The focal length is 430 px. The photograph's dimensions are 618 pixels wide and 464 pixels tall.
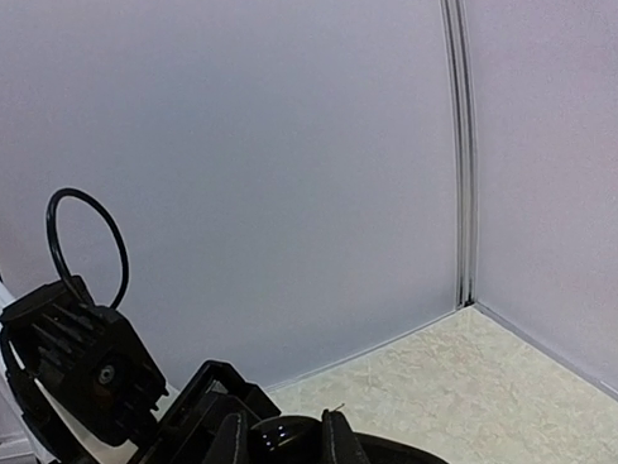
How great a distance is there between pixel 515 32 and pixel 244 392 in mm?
661

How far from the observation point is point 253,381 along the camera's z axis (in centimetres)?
76.7

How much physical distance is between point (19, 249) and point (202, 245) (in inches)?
11.21

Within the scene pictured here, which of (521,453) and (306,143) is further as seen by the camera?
(306,143)

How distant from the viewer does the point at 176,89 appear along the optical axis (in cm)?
56.3

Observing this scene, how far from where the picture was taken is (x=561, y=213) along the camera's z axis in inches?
24.42

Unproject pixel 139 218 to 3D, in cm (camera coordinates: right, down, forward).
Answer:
(-24.7, -1.9, 59.7)

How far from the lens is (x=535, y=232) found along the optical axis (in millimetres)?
687

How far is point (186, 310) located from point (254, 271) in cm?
12.9

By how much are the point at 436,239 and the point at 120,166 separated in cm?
59.8

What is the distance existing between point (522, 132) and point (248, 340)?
1.931 ft

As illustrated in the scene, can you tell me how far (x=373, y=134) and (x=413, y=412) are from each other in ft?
1.502

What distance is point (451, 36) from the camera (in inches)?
27.61

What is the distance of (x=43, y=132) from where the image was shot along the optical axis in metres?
0.505

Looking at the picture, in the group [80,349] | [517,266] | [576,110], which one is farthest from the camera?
[517,266]

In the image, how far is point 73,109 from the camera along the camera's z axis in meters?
0.514

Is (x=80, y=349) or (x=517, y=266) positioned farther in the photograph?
(x=517, y=266)

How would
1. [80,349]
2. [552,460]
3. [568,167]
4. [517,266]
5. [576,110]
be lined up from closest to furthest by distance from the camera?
[80,349]
[552,460]
[576,110]
[568,167]
[517,266]

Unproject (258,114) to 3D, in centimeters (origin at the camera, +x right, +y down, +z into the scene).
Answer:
(-7.4, -17.4, 62.2)

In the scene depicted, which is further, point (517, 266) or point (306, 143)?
point (517, 266)

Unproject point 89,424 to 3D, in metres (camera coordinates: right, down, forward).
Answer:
(-0.073, 0.066, 0.123)

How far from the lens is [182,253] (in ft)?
2.098

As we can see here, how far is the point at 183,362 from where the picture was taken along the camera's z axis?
0.695m
